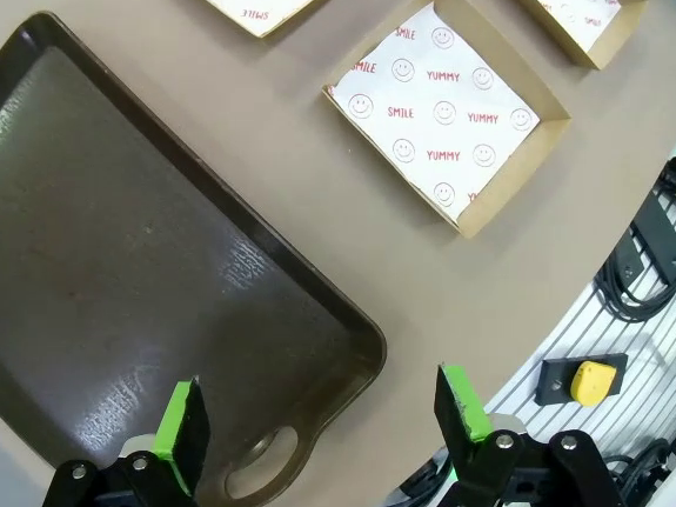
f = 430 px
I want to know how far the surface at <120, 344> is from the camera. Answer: 11.4 inches.
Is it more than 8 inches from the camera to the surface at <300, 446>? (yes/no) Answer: Yes.
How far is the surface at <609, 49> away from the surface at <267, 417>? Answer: 16.5 inches.
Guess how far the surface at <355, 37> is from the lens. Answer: 11.3 inches.
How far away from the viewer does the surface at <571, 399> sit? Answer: 18.8 inches.
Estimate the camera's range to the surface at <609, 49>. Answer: 11.3 inches.
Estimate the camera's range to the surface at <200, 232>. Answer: 11.3 inches.
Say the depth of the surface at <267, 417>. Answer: 12.1 inches.
